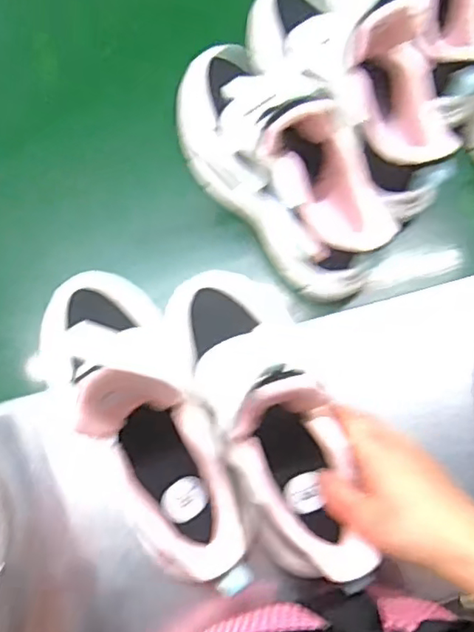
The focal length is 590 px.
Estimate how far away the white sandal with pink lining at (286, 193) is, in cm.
47.9
